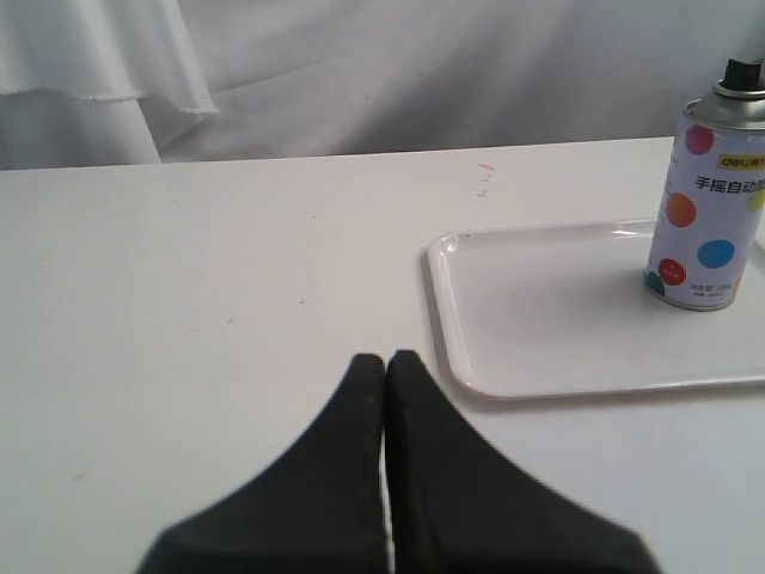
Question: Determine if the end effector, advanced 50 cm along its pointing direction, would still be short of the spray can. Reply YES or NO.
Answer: NO

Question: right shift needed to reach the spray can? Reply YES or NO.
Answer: YES

